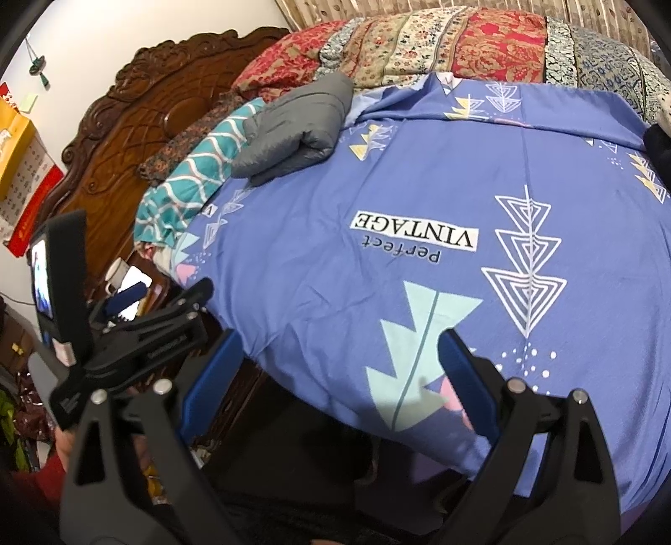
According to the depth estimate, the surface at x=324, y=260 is 0.365 m from the camera.
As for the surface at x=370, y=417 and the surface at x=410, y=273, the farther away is the surface at x=410, y=273.
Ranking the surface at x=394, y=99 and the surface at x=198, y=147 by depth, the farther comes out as the surface at x=198, y=147.
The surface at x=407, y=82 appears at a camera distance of 0.539 m.
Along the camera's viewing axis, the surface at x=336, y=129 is 0.523 m out.
